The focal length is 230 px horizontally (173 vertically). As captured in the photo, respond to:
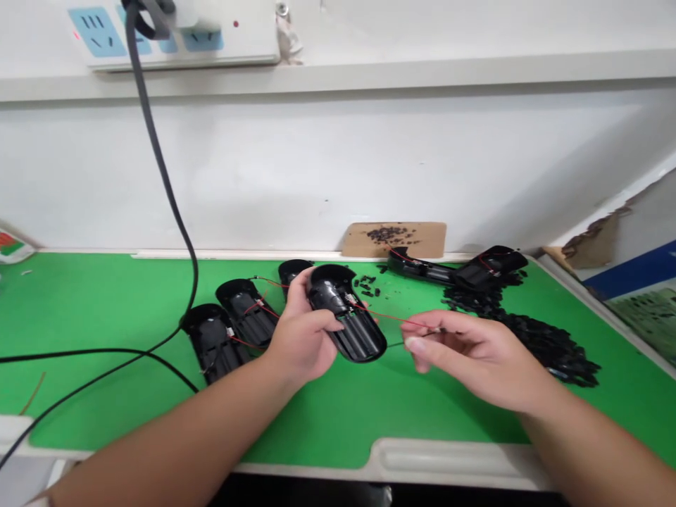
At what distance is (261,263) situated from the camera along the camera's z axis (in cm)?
44.8

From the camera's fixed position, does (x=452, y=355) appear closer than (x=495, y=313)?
Yes

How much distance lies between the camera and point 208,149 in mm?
286

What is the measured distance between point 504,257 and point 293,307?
414 millimetres

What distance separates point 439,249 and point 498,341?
0.292 metres

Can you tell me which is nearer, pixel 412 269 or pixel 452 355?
pixel 452 355

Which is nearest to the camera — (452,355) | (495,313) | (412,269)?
(452,355)

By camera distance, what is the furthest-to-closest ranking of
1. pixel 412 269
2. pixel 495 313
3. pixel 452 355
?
pixel 412 269
pixel 495 313
pixel 452 355

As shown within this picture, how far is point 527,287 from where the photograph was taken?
0.447 m

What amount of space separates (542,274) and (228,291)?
1.822ft

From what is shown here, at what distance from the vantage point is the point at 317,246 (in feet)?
1.533

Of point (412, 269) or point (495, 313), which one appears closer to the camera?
point (495, 313)

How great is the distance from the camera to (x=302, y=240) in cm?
45.1

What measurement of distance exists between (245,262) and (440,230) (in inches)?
14.93

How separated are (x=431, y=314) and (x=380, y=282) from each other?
191 mm

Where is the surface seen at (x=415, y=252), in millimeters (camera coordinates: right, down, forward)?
(143, -2, 462)

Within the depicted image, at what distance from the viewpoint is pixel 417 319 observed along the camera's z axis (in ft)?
0.731

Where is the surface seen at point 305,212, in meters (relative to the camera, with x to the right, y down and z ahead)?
(-0.057, -0.095, 0.392)

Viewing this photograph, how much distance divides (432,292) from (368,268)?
0.116 m

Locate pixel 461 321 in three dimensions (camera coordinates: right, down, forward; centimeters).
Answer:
(10.2, 7.7, 21.1)

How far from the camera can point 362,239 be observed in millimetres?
438

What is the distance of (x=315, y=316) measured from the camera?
20.6 cm

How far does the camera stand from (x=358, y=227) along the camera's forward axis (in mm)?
426
